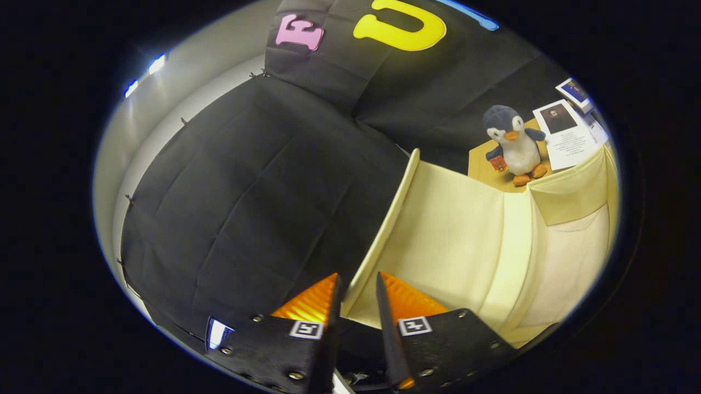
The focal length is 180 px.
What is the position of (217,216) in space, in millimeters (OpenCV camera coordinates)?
(-507, 77, 550)

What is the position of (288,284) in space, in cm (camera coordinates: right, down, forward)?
(-23.8, 37.4, 57.3)

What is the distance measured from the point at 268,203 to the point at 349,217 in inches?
12.98

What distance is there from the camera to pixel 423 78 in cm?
53.1

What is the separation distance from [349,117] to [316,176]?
16.81 inches

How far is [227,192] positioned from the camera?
1.922 feet

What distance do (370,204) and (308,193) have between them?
27.6 cm

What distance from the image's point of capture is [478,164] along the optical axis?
58.5 cm

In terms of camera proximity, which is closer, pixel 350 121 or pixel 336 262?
pixel 336 262

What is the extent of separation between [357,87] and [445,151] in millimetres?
577

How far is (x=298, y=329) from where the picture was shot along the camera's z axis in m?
0.061

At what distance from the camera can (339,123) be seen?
32.57 inches

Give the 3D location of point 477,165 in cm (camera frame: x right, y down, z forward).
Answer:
(50.9, -15.1, 58.8)

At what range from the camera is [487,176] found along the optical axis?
495 mm

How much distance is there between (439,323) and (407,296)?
4.3 centimetres

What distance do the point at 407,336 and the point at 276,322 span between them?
0.211 feet

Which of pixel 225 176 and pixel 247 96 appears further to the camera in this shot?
pixel 247 96

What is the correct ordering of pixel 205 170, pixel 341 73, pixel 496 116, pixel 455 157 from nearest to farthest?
pixel 496 116 → pixel 205 170 → pixel 341 73 → pixel 455 157

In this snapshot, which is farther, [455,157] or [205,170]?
[455,157]

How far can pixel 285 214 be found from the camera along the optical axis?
645 millimetres

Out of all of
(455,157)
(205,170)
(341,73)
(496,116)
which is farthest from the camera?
(455,157)

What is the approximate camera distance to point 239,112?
686 mm

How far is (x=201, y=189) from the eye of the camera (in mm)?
547
